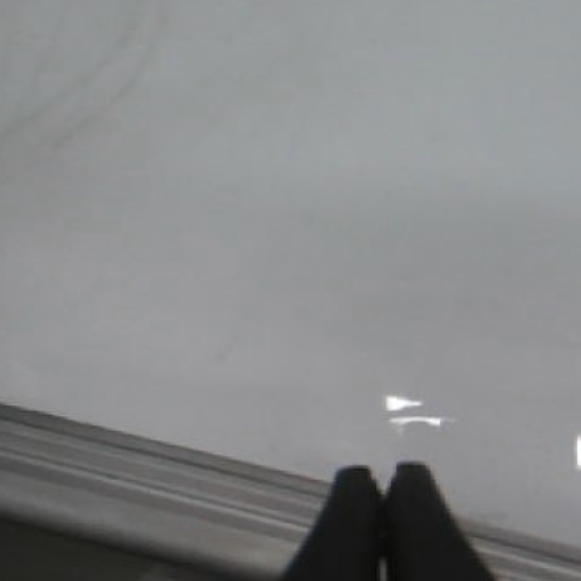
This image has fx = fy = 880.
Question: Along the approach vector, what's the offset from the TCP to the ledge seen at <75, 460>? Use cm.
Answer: 4.9

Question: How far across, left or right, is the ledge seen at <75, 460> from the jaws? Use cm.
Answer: left 6.0

